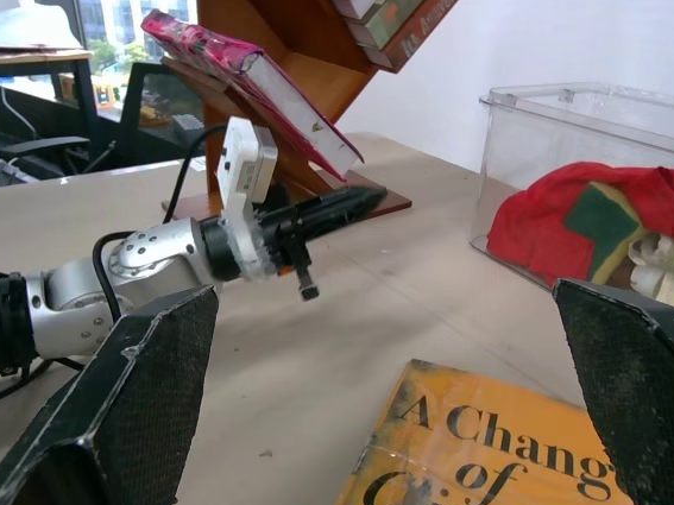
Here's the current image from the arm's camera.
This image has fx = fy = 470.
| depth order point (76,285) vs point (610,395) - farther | Point (76,285) |
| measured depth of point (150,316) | 3in |
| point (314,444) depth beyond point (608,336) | 9in |
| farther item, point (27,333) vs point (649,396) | Point (27,333) |
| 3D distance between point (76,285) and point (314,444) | 7in |
